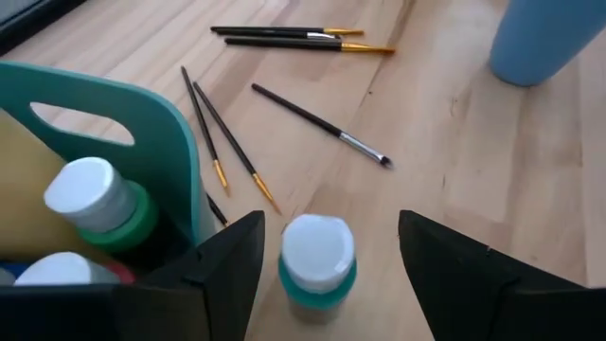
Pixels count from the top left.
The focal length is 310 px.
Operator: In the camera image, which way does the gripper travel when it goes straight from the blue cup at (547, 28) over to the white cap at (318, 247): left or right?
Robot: left
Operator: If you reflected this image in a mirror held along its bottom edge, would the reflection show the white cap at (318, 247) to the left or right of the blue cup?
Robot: left
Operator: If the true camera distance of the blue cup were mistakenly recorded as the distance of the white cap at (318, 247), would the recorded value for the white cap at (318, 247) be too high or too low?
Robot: too high
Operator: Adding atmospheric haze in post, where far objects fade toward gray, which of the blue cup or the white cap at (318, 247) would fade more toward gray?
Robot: the blue cup
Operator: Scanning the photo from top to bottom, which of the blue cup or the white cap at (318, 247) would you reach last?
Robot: the white cap
